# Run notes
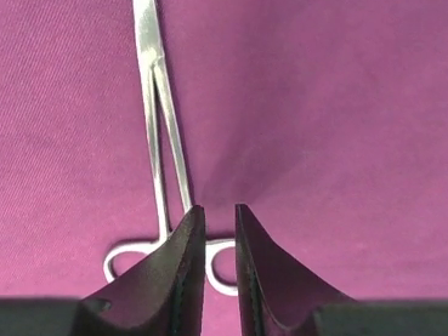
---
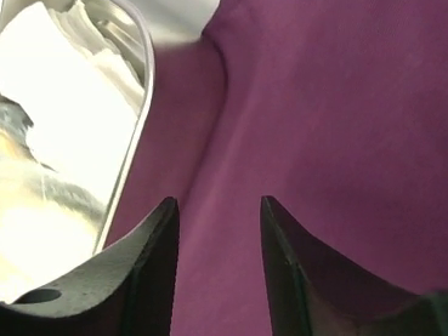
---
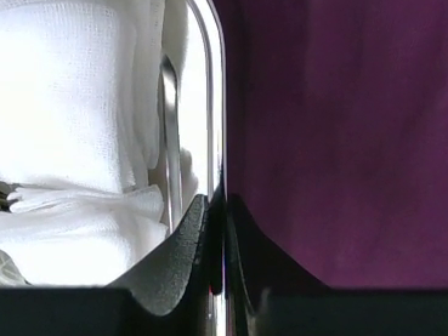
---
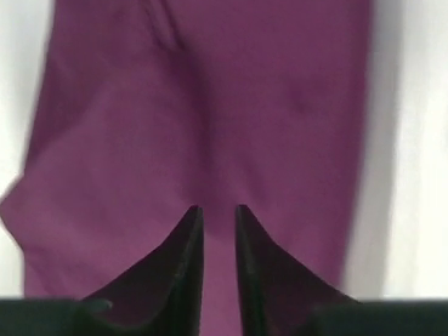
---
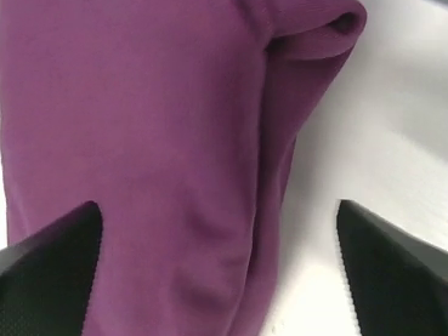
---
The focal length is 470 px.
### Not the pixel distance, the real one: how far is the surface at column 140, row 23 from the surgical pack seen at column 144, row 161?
Approximately 2.1 in.

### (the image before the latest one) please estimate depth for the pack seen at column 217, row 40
Approximately 11.4 in.

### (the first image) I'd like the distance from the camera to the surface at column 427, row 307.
Approximately 1.3 in.

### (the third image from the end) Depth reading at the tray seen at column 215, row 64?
Approximately 5.0 in.

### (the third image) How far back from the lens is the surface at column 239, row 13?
Approximately 5.7 in.

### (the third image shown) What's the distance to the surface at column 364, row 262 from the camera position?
Approximately 6.5 in.

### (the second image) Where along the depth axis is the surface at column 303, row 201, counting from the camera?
Approximately 6.8 in.

